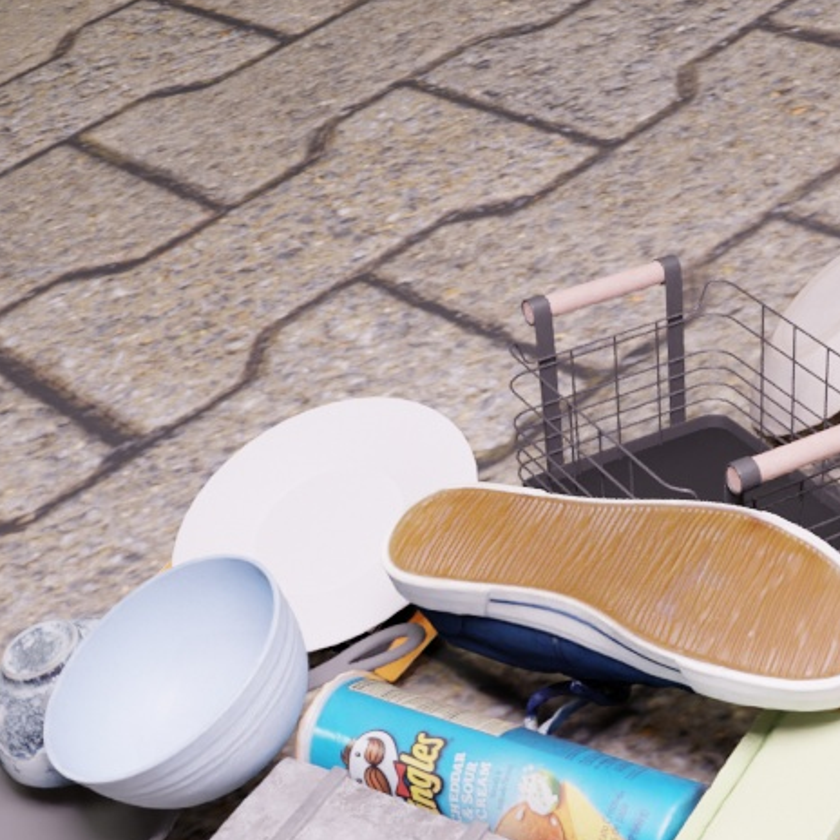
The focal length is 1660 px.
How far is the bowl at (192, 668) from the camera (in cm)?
90.2
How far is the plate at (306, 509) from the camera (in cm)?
106.0
